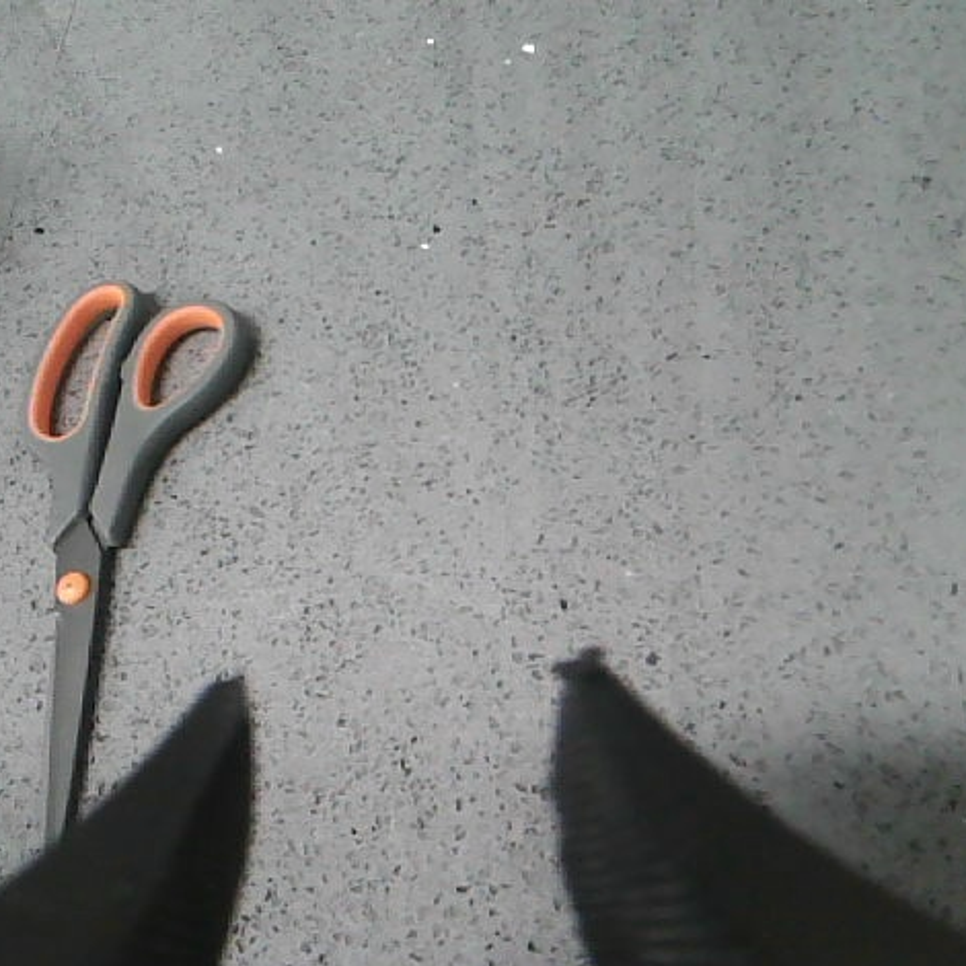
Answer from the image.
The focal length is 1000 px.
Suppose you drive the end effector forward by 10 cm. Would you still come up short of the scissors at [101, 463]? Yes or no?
Yes
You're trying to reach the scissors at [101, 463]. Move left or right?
Left
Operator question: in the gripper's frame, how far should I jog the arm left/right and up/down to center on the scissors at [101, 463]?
Left 9.9 cm and down 4.3 cm
